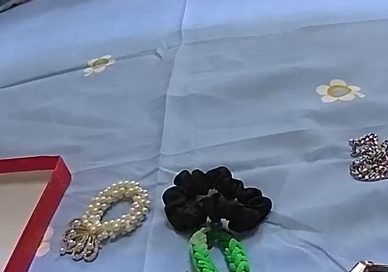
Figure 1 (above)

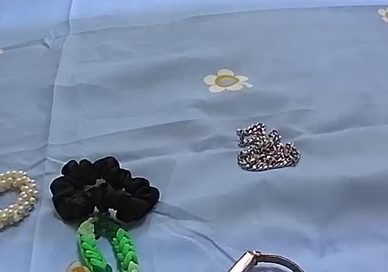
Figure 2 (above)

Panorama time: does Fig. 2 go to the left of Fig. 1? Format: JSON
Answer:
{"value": "no"}
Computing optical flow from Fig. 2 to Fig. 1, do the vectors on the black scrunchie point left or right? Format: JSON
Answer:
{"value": "right"}
